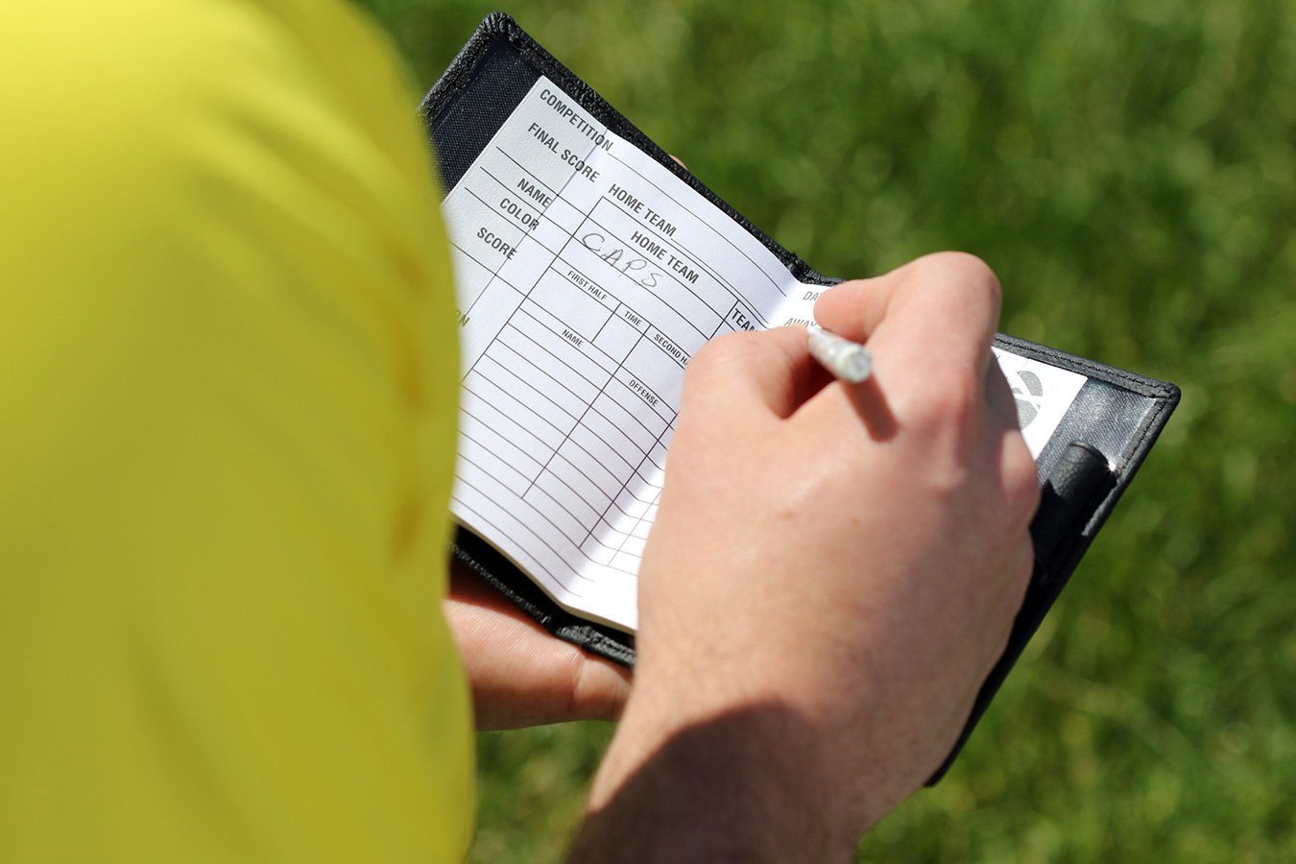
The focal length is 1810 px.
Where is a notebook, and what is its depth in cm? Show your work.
Location: (629, 341)
Endpoints: (452, 252), (1085, 543)
Apparent span = √((1085 − 452)² + (543 − 252)²) = 697 px
True span ≈ 16.5 cm
Distance = focal length × true span ÷ apparent span = 1810 × 16.5 ÷ 697 = 42.8 cm
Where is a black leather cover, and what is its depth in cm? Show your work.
Location: (1063, 464)
Endpoints: (420, 107), (1089, 537)
Apparent span = √((1089 − 420)² + (537 − 107)²) = 795 px
True span ≈ 18.5 cm
Distance = focal length × true span ÷ apparent span = 1810 × 18.5 ÷ 795 = 42.1 cm
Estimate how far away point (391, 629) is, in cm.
26.4
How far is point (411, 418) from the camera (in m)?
0.262
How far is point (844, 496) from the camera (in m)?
0.356
